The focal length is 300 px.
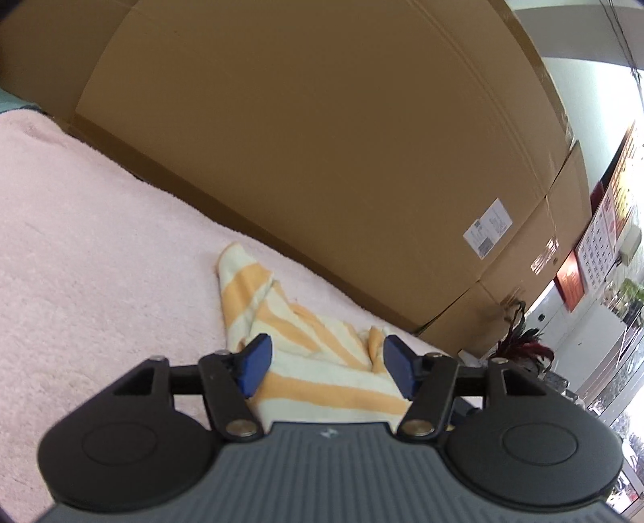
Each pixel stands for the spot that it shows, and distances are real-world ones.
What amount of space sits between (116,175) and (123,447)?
0.291 m

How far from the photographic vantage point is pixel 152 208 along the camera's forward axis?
9.67 inches

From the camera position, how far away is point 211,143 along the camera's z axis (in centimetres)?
30.0

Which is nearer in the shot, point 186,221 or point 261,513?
point 261,513

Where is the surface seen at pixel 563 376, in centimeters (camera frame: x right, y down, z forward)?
(89.9, 42.1, 85.0)

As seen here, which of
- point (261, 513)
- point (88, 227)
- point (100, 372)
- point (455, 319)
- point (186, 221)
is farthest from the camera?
point (455, 319)

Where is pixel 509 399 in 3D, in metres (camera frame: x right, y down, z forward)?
(0.047, 0.035, 0.063)

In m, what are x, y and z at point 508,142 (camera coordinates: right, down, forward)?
(0.270, -0.193, 0.374)

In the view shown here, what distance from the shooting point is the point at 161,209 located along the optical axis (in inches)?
10.03

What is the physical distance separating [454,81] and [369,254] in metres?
0.272

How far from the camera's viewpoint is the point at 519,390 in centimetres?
7.4

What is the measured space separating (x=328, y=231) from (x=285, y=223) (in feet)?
0.188

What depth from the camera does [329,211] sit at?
1.235ft

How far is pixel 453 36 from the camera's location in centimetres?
28.5

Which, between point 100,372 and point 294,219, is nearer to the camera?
point 100,372

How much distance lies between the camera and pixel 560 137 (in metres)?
0.401

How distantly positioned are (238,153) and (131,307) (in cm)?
22.4

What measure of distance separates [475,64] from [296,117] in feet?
0.856

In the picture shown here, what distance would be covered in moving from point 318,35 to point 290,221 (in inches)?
9.18

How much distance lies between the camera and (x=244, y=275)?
244 millimetres

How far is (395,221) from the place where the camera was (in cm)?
40.3

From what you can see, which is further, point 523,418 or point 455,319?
point 455,319

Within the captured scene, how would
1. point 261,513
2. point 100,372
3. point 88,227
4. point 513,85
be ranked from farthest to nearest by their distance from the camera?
point 513,85 → point 88,227 → point 100,372 → point 261,513
